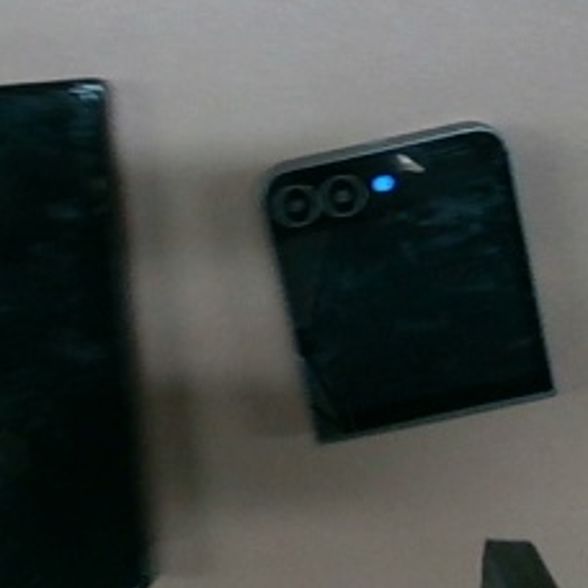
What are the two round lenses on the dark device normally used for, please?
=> Taking photos and videos.
Would a 4.9 centimeters slot accommodate the small squarish black phone at (411, 287) widthwise? (Y/N)
=> N
What's the z-distance of the item at (6, 333) from the camera?
=> 29.5 centimeters
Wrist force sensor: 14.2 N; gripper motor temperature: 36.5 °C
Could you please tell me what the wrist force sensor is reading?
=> The wrist force sensor is reading 14.2 N.
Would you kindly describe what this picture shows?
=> A squarish black device with two camera lenses and a small blue light lies on a plain pale surface, with part of a larger dark, glossy object at the left and a dark tip at the bottom right edge.
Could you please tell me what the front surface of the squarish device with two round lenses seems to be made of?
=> It seems to be made of dark, glossy glass.
